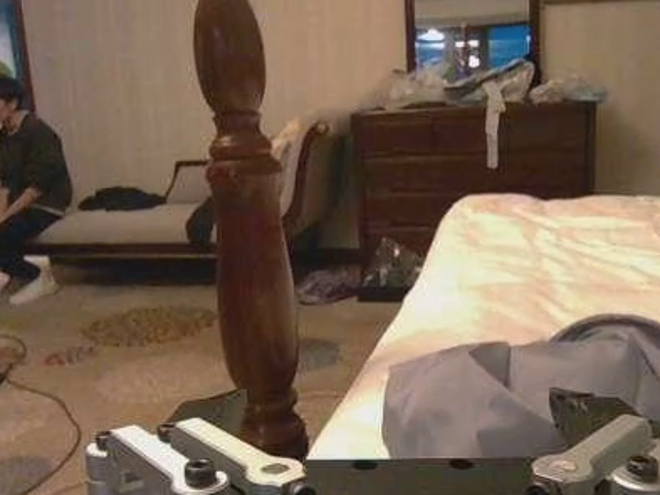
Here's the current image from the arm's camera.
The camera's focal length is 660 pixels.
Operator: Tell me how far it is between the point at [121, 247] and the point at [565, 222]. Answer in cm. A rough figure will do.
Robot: 259
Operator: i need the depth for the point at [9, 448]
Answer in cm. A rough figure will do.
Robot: 192
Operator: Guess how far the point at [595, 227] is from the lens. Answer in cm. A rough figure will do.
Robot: 138
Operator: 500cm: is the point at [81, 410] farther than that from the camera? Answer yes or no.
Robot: no
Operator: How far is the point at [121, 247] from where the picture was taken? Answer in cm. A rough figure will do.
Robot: 350
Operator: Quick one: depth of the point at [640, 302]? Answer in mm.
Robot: 801
